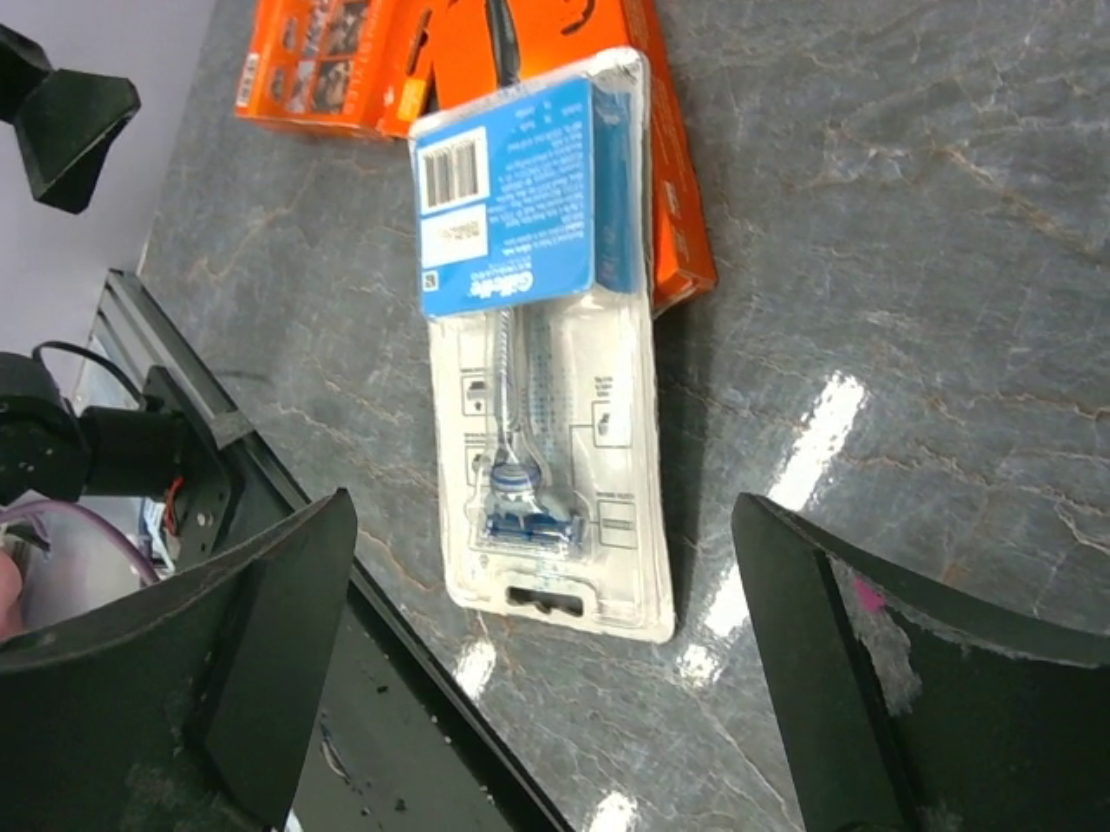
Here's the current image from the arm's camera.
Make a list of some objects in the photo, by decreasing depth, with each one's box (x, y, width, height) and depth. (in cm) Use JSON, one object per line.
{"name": "orange box", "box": [236, 0, 206, 137], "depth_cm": 39.1}
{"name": "orange box", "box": [430, 0, 288, 312], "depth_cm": 26.6}
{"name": "razor blister package", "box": [409, 49, 266, 592], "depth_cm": 22.6}

